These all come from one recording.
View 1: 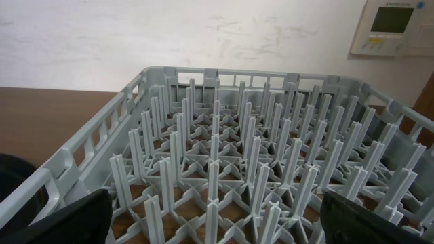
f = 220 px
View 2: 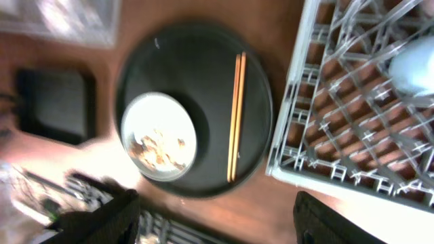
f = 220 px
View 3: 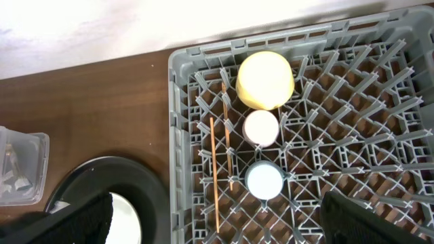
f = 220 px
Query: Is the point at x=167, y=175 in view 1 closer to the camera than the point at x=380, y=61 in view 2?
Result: yes
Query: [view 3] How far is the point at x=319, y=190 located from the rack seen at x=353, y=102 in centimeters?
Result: 19.5 cm
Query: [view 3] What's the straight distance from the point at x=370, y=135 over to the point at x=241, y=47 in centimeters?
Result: 31.3 cm
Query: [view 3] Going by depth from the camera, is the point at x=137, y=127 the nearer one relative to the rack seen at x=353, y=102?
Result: no
